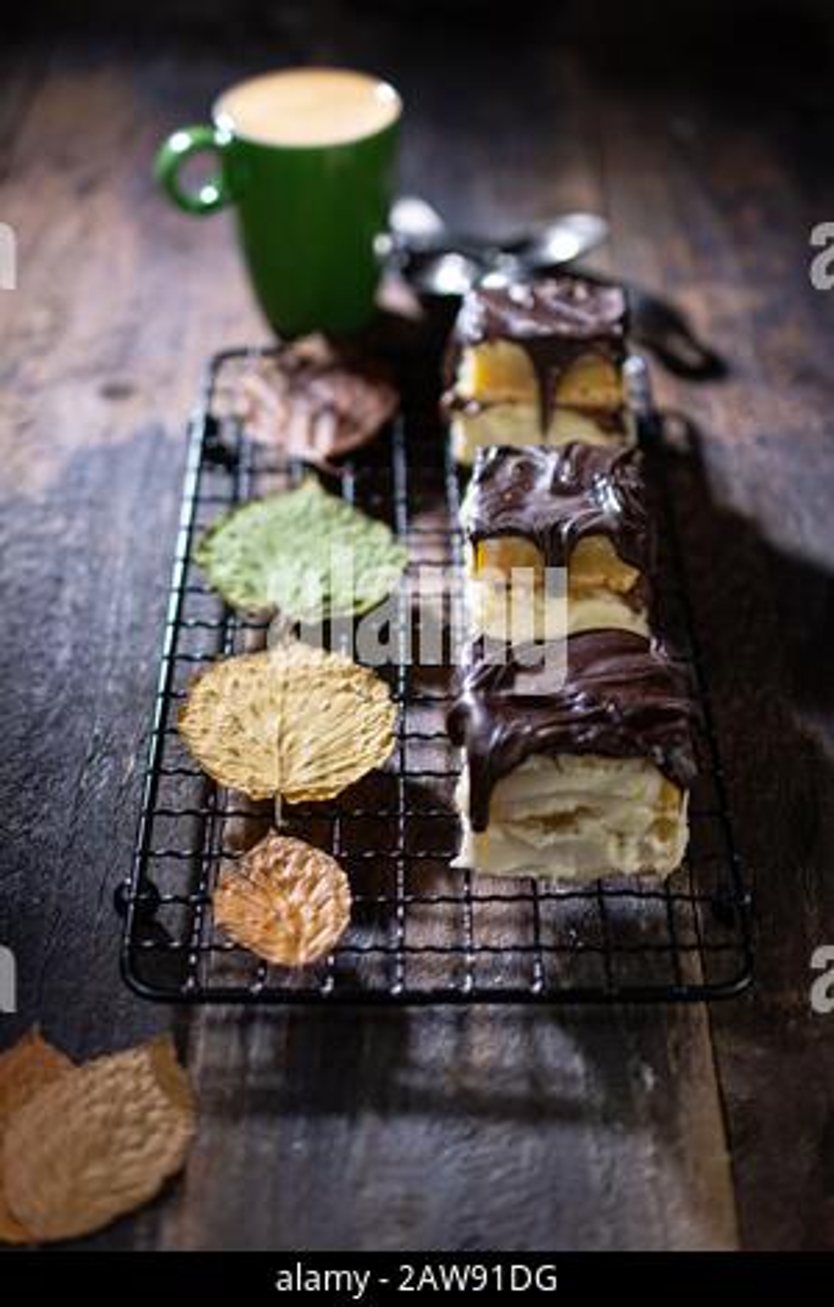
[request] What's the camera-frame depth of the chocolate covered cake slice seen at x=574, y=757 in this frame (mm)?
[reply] about 641 mm
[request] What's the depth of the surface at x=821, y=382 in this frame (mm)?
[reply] about 879 mm
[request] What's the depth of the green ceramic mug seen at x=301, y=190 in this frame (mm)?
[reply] about 851 mm
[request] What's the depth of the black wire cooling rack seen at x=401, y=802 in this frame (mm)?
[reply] about 677 mm
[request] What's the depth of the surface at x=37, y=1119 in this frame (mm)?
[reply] about 607 mm
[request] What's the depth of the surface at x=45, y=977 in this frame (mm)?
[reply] about 646 mm
